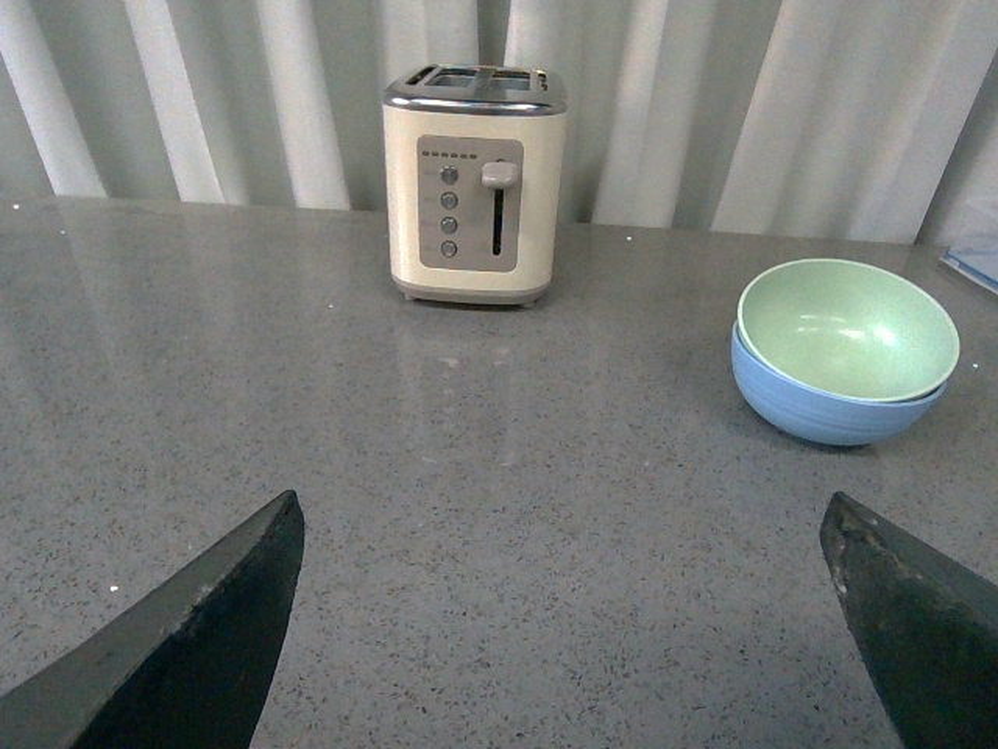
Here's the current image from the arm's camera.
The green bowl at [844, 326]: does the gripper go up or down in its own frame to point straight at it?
down
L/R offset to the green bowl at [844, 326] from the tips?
right by 25.1 centimeters
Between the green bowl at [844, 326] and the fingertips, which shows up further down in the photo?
the fingertips
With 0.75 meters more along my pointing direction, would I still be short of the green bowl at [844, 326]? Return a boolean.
false
